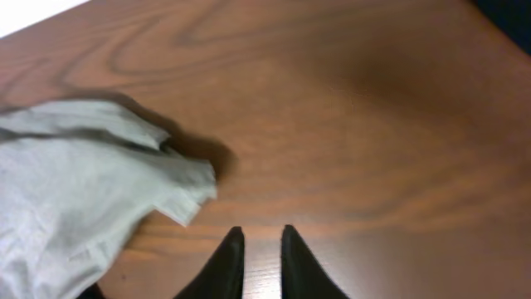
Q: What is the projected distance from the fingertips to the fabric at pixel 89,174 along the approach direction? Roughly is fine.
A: ~0.21 m
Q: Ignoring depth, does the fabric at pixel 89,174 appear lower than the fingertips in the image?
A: no
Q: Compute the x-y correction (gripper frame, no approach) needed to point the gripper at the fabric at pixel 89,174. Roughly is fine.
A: 0.22 m left and 0.09 m down
